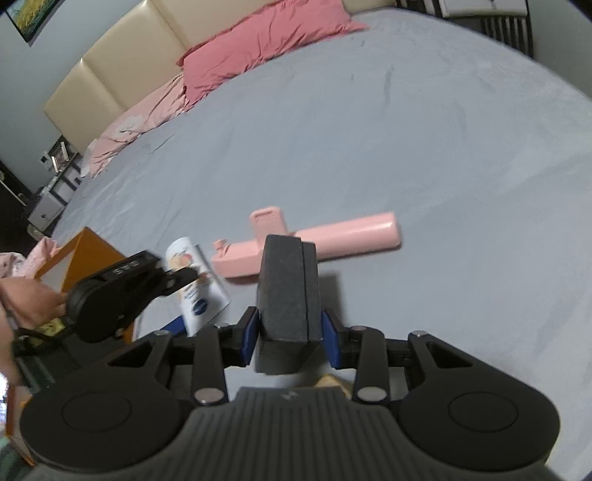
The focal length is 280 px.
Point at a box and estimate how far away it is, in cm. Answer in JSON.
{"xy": [289, 281], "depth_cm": 13.9}
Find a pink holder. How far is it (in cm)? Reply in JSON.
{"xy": [333, 241], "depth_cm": 21.9}
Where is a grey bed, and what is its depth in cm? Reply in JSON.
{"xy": [407, 130], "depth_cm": 29.5}
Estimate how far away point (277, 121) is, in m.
0.443
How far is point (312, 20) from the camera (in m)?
0.705
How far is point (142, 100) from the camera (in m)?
1.045
